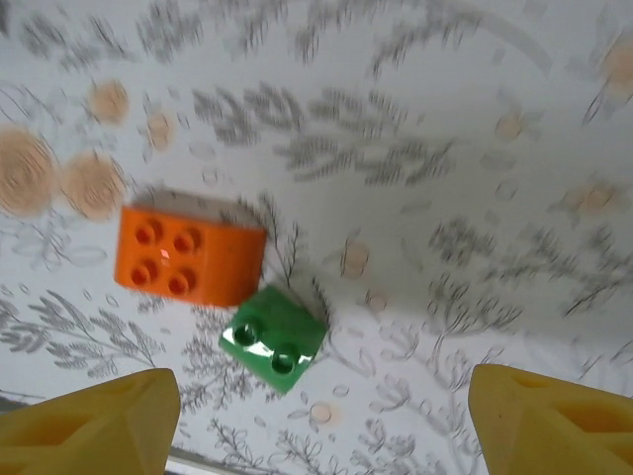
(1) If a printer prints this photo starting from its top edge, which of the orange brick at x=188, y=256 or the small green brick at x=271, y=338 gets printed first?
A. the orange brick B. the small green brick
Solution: A. the orange brick
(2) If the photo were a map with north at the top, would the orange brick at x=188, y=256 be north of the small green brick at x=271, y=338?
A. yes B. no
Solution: A. yes
